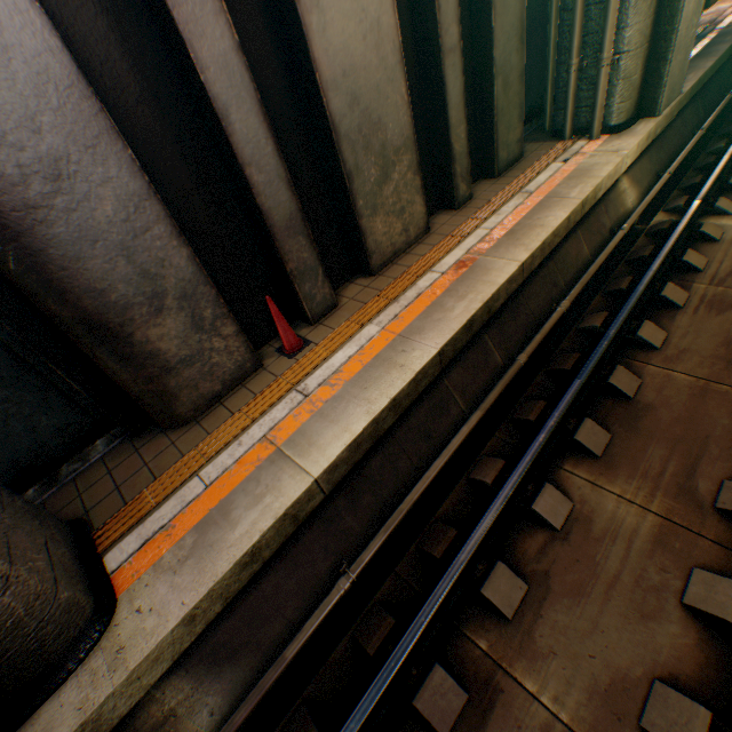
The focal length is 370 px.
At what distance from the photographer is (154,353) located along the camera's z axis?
389 cm

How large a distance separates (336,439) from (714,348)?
197 inches

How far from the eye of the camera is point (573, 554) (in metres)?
3.53

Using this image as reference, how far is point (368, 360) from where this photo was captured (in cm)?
446

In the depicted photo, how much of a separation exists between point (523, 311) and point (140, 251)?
16.1ft

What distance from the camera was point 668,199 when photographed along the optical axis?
7512 millimetres

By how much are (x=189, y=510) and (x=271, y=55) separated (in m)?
4.94

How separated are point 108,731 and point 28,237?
3824 mm

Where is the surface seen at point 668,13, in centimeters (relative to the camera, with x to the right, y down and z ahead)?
(545, -635, 659)

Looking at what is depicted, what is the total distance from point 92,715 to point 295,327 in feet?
13.9

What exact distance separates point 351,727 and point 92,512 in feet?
10.5

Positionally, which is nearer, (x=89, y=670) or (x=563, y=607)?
(x=89, y=670)

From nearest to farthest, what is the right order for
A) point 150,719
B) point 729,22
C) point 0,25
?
point 0,25
point 150,719
point 729,22

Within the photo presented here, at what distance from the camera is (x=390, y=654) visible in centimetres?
305

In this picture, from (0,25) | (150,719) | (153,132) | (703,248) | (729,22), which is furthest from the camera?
(729,22)

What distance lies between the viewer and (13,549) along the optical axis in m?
2.64

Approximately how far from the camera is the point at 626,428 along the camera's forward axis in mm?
4285

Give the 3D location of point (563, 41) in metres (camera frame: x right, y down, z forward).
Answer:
(3.87, -6.37, 7.19)

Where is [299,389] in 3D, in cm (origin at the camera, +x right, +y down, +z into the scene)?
(-80, 28, 439)

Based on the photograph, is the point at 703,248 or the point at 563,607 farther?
the point at 703,248

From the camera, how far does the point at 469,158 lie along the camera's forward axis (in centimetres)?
719

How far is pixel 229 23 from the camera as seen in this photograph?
11.1 ft

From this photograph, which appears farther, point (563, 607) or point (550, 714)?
point (563, 607)
